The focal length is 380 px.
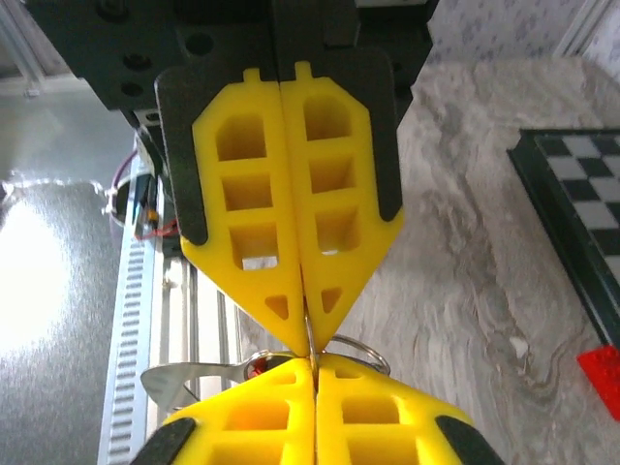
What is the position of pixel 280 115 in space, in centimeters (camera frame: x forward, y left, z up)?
(8.2, 0.7, 2.5)

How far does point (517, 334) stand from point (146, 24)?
1.458 feet

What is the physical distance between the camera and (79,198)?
48.9 centimetres

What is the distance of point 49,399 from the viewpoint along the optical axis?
0.35 metres

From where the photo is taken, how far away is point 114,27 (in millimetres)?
85

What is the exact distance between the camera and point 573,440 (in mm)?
351

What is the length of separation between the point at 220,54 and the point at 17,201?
0.54 metres

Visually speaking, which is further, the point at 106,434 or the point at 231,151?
the point at 106,434

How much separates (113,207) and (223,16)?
1.503ft

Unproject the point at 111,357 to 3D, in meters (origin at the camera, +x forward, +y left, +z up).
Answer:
(0.378, 0.201, -0.126)

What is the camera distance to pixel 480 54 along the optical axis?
2.532ft

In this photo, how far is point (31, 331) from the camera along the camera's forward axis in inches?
15.32

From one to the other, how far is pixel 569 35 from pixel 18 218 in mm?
1017

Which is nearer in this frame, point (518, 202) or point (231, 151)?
point (231, 151)

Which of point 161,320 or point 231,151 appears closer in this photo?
point 231,151

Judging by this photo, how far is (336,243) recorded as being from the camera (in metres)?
0.10

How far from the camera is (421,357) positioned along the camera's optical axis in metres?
0.39
